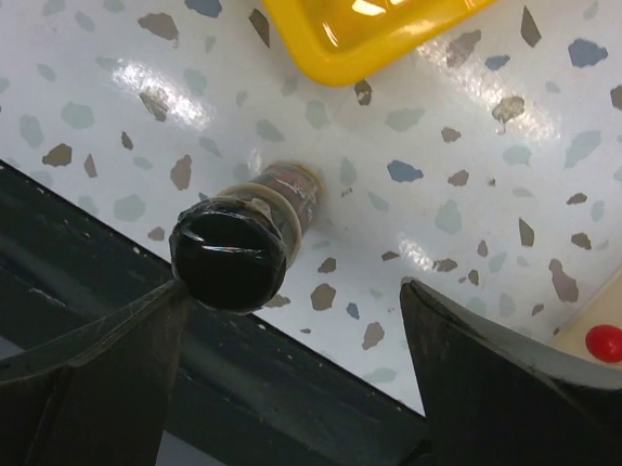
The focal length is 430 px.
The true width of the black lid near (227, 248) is 1.4 inches.
